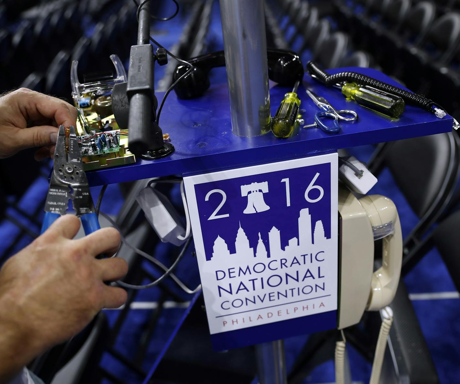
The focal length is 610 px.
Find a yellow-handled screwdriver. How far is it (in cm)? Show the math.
Position in the image: (374, 99)
Edges: (337, 85), (403, 109)
Span in the image = √((403 - 337)² + (109 - 85)²) = 70 px
Real span ≈ 11.6 cm
Distance = focal length · real span / span in the image = 610 · 11.6 / 70 = 101.1 cm
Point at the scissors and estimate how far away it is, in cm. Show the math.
Position in the image: (329, 114)
Edges: (307, 93), (353, 121)
Span in the image = √((353 - 307)² + (121 - 93)²) = 54 px
Real span ≈ 9.0 cm
Distance = focal length · real span / span in the image = 610 · 9.0 / 54 = 101.7 cm
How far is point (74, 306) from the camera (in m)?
0.850
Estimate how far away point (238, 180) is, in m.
0.964
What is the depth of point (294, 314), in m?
1.109
